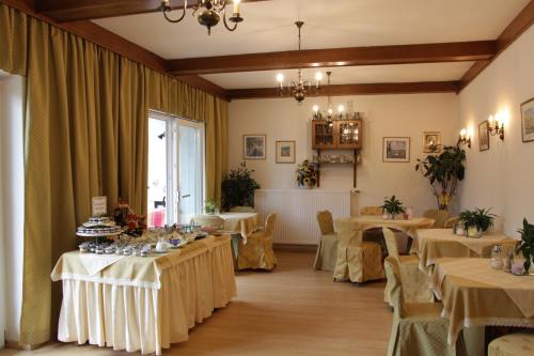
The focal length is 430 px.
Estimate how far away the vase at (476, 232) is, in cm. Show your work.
Opposite edges: (466, 232), (483, 232)
Real size: about 16.9 cm
Size in pixels = 483 - 466 = 17 px
Depth = focal length * real size / size in pixels = 430 * 16.9 / 17 = 427.5 cm
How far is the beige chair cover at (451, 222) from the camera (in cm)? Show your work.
Opposite edges: (443, 227), (458, 217)
Real size: about 23.7 cm
Size in pixels = sqrt((458 - 443)^2 + (227 - 217)^2) = 18 px
Depth = focal length * real size / size in pixels = 430 * 23.7 / 18 = 566.2 cm
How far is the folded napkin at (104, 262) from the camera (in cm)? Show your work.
Opposite edges: (79, 255), (124, 257)
Real size: about 38.6 cm
Size in pixels = sqrt((124 - 79)^2 + (257 - 255)^2) = 45 px
Depth = focal length * real size / size in pixels = 430 * 38.6 / 45 = 368.8 cm
